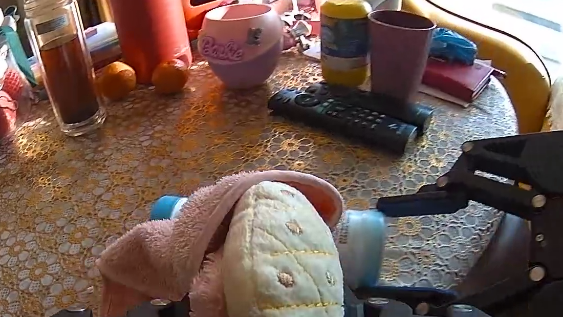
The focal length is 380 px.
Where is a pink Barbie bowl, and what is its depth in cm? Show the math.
Location: (240, 45)
Edge pixels: (197, 45), (282, 45)
Size in pixels = 282 - 197 = 85 px
Real size: about 10.1 cm
Distance = focal length * real size / size in pixels = 380 * 10.1 / 85 = 45.2 cm
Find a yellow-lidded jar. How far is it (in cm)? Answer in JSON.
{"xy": [345, 40], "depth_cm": 41.1}
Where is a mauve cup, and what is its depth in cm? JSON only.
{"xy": [399, 53], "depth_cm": 37.9}
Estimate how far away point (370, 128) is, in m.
0.37
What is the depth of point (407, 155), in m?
0.36
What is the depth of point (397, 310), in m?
0.10
